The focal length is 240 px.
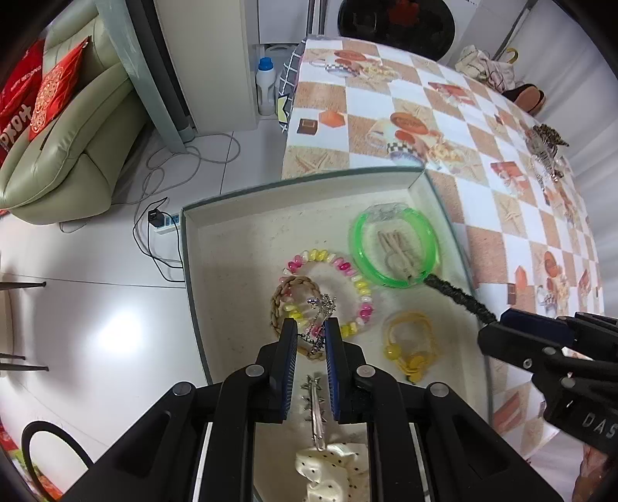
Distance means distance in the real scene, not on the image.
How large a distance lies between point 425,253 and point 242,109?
0.932 meters

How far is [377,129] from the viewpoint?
0.244 metres

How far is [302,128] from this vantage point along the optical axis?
23.2 centimetres

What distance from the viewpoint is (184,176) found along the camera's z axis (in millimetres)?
828

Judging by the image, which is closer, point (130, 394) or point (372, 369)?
point (372, 369)

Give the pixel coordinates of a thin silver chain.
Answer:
(321,309)

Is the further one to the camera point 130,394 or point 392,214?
point 130,394

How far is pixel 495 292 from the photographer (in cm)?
20.7

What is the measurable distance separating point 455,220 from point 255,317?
0.223 m

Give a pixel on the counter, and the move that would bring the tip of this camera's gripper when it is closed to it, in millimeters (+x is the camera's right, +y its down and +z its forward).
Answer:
(483, 128), offset (294, -267, 148)

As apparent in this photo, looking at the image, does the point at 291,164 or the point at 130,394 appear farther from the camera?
the point at 130,394

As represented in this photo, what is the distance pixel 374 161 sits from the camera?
23.0 centimetres

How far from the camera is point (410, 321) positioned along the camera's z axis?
0.186 metres

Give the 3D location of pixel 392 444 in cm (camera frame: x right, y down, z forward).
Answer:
(2.1, 4.8, 4.7)

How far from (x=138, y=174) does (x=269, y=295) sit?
3.485ft

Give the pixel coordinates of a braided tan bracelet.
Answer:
[288, 297]

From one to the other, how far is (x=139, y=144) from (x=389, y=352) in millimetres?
1315

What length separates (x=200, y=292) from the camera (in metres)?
0.163

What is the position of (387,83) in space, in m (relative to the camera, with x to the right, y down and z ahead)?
(0.115, -0.273, 0.273)

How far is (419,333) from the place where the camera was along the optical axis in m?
0.184
